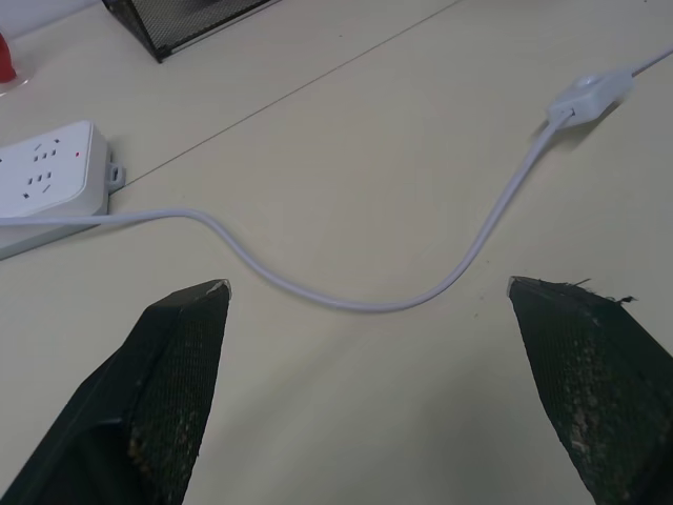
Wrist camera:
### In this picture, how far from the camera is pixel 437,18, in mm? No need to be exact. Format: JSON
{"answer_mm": 388}

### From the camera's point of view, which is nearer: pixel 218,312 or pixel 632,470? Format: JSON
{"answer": "pixel 632,470"}

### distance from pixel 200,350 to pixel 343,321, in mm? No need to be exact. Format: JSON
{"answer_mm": 126}

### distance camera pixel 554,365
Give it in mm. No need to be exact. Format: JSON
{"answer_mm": 81}

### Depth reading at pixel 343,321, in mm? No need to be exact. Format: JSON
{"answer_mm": 201}

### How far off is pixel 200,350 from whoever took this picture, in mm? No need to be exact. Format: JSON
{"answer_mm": 79}

